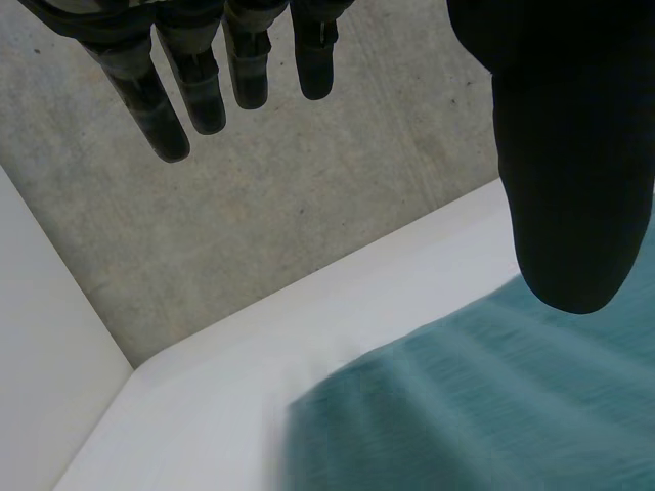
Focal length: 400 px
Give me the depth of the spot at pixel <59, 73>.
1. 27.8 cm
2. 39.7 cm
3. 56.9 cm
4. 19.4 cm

3

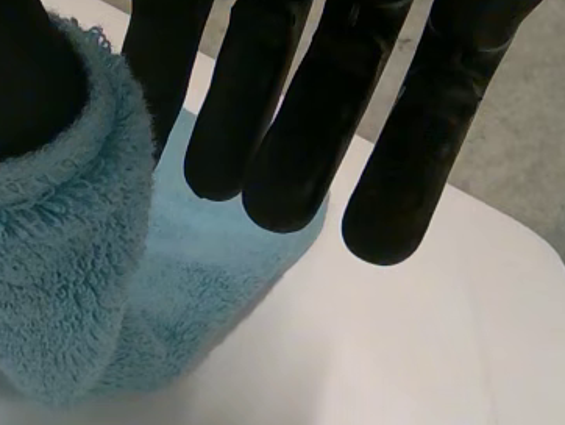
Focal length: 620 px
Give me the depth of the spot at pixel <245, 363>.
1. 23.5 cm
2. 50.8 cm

1

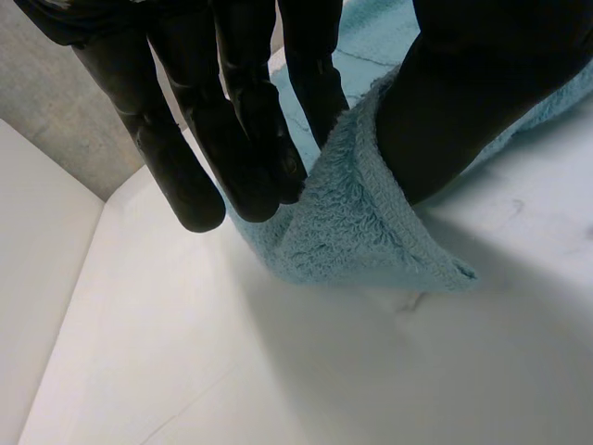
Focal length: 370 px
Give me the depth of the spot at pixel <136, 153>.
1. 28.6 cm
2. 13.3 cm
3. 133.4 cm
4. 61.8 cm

4

